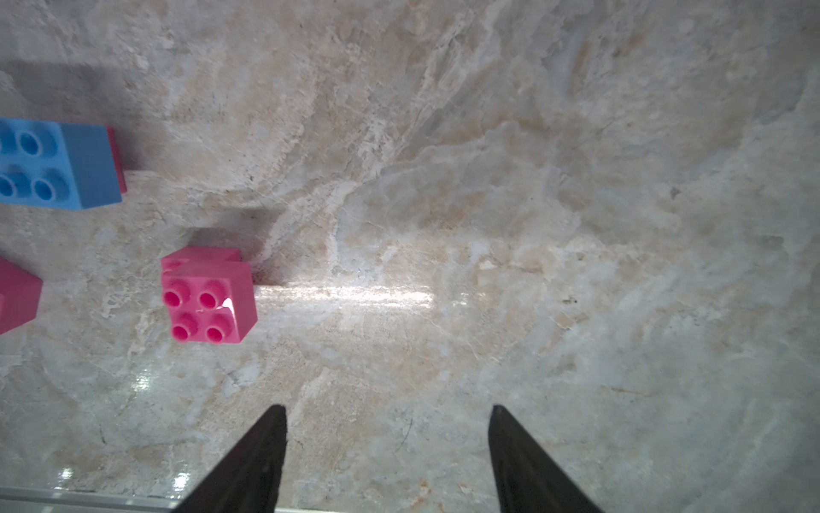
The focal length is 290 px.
Q1. If the photo were mistakenly rotated 180 degrees and then flipped top-to-bottom, which side of centre would the blue lego brick at (58, 168) be on, left or right?
A1. Right

Q2. Compared with the right side of the image, does the left side show less or more of the square pink plastic brick at (209, 300)?
A2. More

Q3. To pass between the square pink plastic brick at (209, 300) and the blue lego brick at (58, 168) without going around either, which side of the square pink plastic brick at (209, 300) should the fingers skim past, left or right?
A3. Left

